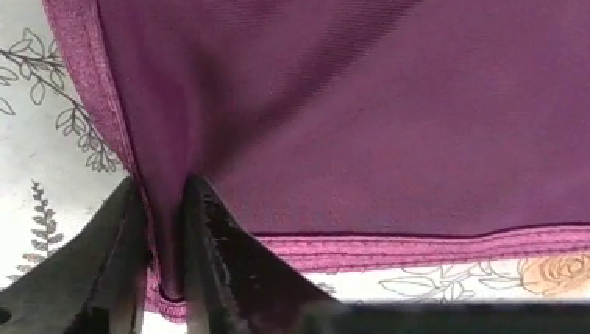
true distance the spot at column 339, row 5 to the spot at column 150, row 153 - 1.8 inches
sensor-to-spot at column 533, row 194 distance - 7.1 inches
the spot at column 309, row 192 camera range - 6.4 inches
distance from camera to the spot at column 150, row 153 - 5.3 inches
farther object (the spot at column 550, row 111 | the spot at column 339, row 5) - The spot at column 550, row 111
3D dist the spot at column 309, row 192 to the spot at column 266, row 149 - 0.8 inches
